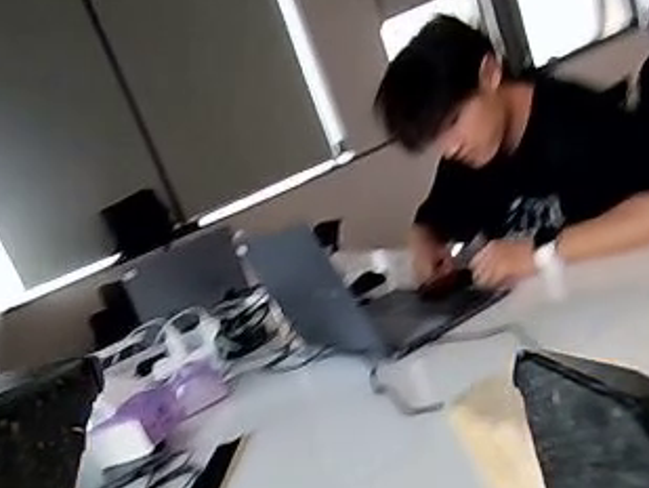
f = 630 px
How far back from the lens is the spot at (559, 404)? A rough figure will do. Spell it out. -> nine centimetres
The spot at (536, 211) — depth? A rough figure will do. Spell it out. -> one hundred fourteen centimetres
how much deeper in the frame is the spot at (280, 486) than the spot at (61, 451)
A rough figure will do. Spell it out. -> fifty-seven centimetres
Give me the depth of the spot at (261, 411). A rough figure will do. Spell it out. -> eighty-nine centimetres
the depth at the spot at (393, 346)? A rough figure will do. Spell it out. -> eighty-eight centimetres
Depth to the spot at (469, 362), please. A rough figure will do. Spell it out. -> seventy-six centimetres
